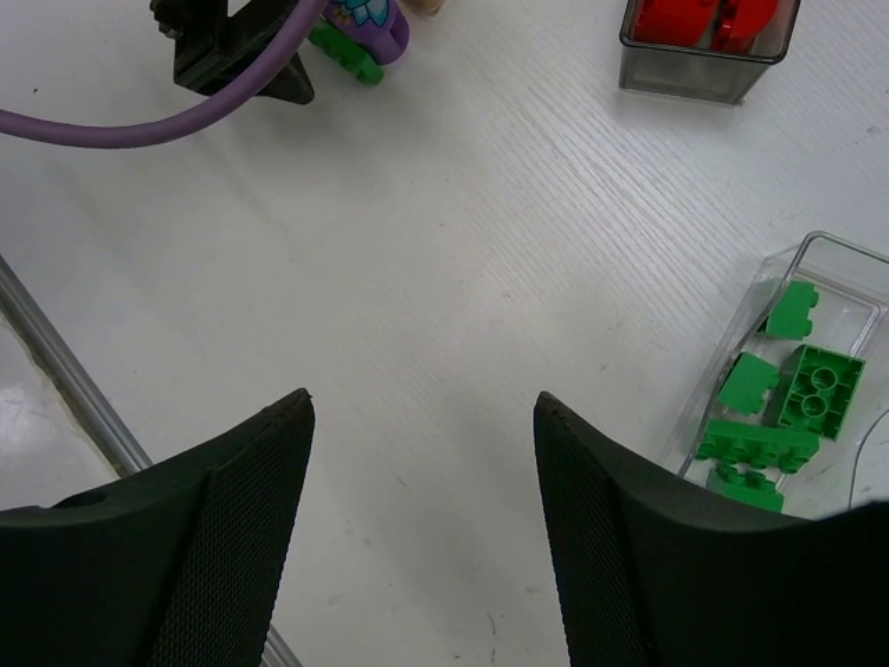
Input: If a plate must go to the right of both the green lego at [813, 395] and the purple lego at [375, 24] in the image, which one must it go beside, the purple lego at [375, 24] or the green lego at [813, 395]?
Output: The green lego
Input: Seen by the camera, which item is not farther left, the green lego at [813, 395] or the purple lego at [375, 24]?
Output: The green lego
